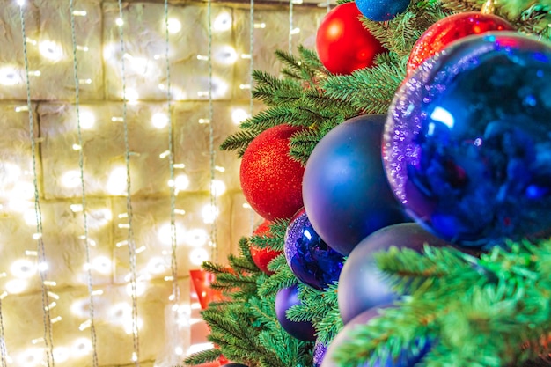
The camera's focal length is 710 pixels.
How far are the purple glitter ball seen at column 311, row 254 and the spot at pixel column 487, row 101 from each other in cm?
about 31.4 cm
How far apart, point to point, are the dark blue ornament seen at column 349, row 185 and the small red bauble seen at column 452, row 34 in cm?
about 15.0 cm
What is the depth value of the small red bauble seen at column 452, row 34 in cm?
about 58.1 cm
Distance from camera: which is greater, the purple glitter ball seen at column 311, row 254 or the dark blue ornament seen at column 349, row 185?
the purple glitter ball
Compute the norm of the vector from the spot at pixel column 341, row 180 to the spot at pixel column 366, row 88. I need it in cm.
about 12.0 cm
At what distance from the camera does the spot at pixel column 366, row 88 appear in cm?
about 67.4 cm
Tell me: the spot at pixel column 537, row 220 or the spot at pixel column 341, row 180, which is nearer the camera?
the spot at pixel column 537, row 220
I'd like the distance from the camera to the spot at pixel column 487, row 101. I need it in cm.
about 45.2 cm
